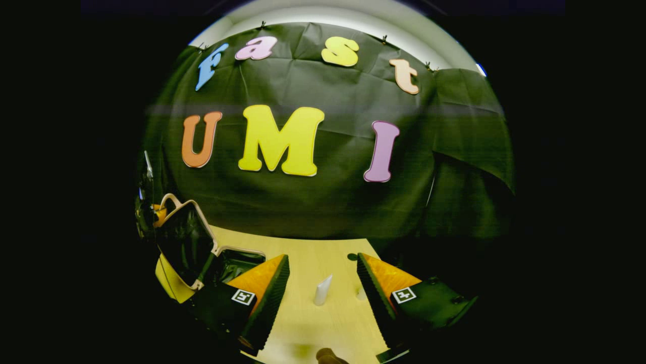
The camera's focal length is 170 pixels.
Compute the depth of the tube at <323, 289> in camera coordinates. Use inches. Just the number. 16.5
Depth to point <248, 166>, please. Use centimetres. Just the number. 70.4
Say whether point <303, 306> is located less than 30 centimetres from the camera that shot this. no
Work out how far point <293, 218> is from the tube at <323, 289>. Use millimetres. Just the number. 461
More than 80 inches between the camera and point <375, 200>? no
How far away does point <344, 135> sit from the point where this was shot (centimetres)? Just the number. 69.6
